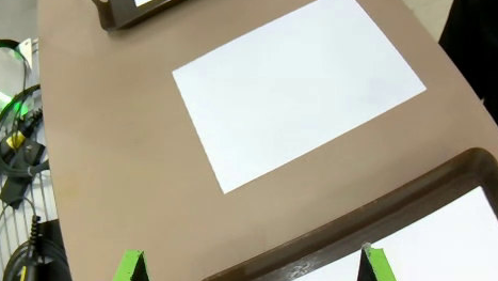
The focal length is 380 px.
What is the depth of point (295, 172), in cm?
46.3
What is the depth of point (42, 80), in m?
0.617
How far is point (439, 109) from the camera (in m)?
0.454
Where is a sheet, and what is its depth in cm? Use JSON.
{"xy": [319, 71], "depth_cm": 50.9}
